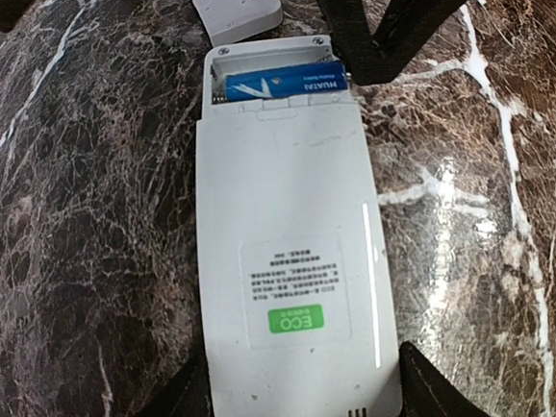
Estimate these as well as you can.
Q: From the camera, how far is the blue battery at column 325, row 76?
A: It's roughly 107 mm from the lens.
